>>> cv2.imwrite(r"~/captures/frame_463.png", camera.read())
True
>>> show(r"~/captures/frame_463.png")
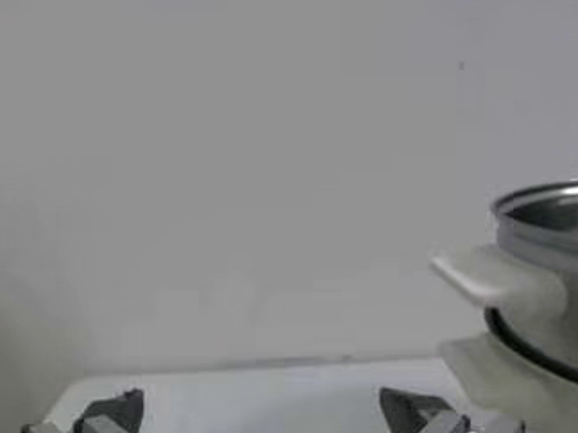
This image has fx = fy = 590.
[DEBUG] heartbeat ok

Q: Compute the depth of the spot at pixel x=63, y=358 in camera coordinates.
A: I'd say 68.7 centimetres.
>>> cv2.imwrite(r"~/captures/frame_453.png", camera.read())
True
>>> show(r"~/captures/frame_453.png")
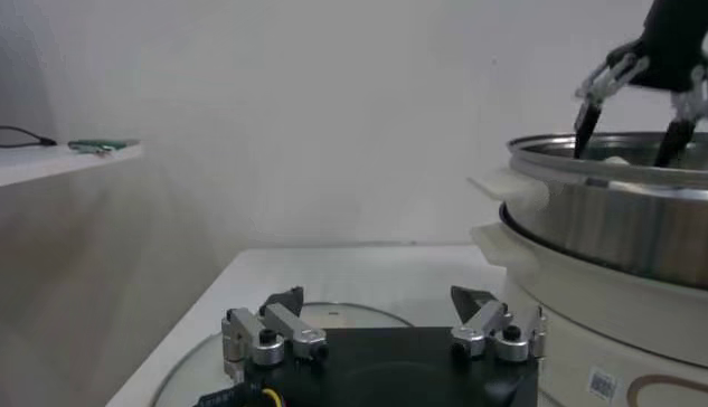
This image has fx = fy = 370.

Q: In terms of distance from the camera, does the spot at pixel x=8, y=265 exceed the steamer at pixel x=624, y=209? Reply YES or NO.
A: YES
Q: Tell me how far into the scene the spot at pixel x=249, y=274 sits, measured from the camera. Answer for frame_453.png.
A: The depth is 60.7 centimetres.
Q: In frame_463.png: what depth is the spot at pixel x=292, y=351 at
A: It's 69.5 centimetres away.
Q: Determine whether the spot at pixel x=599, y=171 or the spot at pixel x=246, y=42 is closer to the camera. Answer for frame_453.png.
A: The spot at pixel x=599, y=171, I think.
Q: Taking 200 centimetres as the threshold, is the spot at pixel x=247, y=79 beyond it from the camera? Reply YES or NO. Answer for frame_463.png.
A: NO
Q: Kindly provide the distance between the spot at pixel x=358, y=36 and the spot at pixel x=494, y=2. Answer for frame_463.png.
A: Somewhere around 14.1 centimetres.
